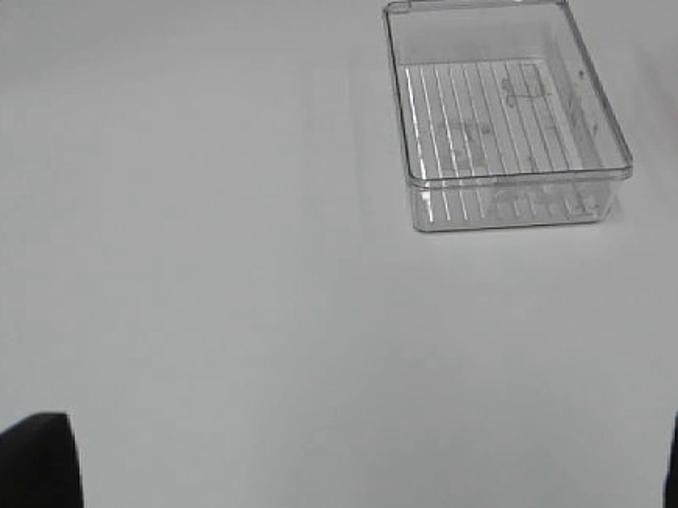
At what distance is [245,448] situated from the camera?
1.274 feet

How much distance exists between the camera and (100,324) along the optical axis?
442 mm

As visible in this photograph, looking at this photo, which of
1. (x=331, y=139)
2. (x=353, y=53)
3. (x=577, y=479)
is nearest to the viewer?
(x=577, y=479)

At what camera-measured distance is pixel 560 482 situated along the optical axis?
36.9cm

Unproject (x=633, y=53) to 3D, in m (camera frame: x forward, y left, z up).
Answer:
(0.594, -0.229, 0.156)

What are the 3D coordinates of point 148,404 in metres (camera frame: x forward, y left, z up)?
(0.406, 0.099, -0.078)

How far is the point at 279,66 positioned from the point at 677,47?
1.019 ft

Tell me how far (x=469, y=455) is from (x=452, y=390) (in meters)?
0.04

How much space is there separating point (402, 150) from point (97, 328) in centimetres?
21.1

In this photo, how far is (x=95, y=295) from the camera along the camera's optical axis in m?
0.46

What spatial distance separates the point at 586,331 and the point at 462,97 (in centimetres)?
21.7

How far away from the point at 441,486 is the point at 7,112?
409 millimetres

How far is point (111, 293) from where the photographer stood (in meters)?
0.46

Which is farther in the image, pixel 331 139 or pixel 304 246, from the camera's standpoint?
pixel 331 139

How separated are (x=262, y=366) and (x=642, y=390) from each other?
20.3 cm

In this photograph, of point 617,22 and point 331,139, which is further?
point 617,22

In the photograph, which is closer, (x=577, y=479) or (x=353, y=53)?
(x=577, y=479)

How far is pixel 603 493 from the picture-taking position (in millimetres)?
364

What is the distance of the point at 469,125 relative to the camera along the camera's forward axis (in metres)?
0.55

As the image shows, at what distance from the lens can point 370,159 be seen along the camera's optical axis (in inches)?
20.72

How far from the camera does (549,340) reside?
1.389 ft

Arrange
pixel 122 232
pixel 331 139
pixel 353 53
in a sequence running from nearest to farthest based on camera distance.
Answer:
pixel 122 232, pixel 331 139, pixel 353 53

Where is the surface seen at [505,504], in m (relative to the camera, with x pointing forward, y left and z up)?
(0.363, -0.079, -0.119)
